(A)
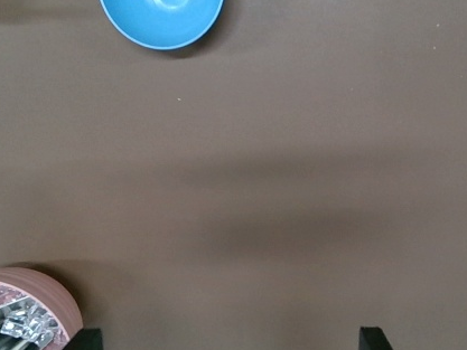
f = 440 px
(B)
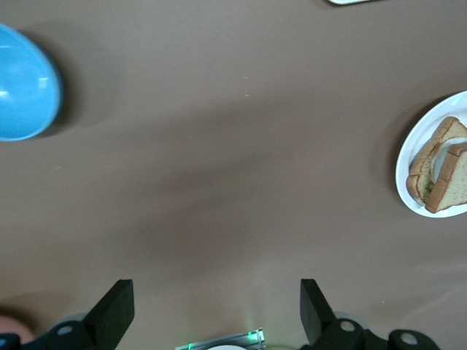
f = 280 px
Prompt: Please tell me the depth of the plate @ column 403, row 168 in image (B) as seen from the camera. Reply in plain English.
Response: Maybe 47.2 centimetres.

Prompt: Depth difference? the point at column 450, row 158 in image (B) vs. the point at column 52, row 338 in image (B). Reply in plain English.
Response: 31.6 centimetres, approximately.

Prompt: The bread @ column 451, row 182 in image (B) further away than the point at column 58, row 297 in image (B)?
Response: No

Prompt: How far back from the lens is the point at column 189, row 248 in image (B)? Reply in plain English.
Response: It's 50.9 centimetres away.

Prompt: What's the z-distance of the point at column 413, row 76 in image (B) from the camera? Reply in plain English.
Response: Estimated at 43.6 centimetres.

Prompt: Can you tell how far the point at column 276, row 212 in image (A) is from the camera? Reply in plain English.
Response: Somewhere near 55.7 centimetres.

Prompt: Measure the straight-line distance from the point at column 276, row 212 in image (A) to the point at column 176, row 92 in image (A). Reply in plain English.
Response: 19.5 centimetres

